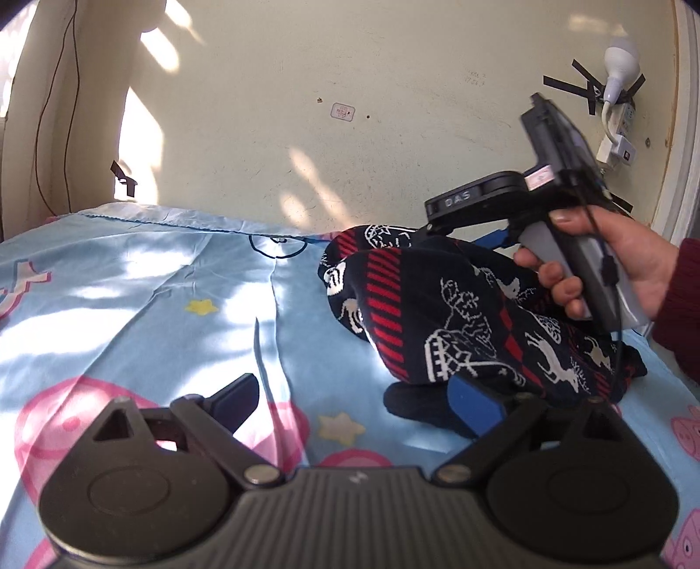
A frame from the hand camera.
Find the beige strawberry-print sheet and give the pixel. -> Beige strawberry-print sheet not visible.
Next: the blue cartoon sheet seen at (131,307) or point (220,540), which is closer to the camera? -> Point (220,540).
What distance is point (183,230) from the camera at, in cm? -> 40.8 cm.
